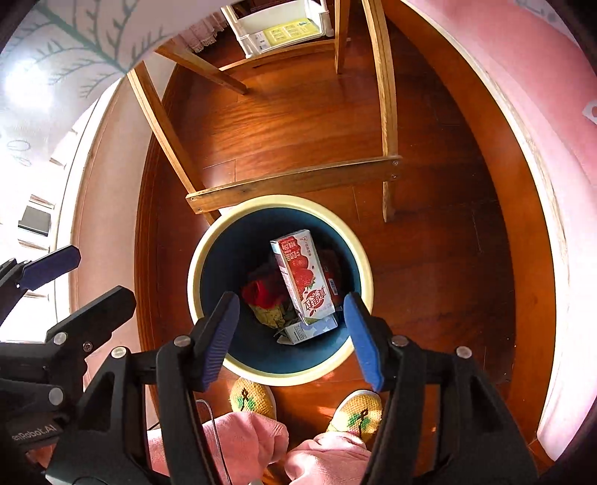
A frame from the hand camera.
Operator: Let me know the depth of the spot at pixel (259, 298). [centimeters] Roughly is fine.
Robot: 37 cm.
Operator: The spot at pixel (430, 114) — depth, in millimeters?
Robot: 518 mm.
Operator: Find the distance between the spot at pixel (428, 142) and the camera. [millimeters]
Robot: 504 mm.
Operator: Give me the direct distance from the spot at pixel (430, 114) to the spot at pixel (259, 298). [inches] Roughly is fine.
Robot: 26 in.
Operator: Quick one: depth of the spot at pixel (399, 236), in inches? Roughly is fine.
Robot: 19 in.
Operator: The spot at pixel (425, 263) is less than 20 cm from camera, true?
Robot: No.
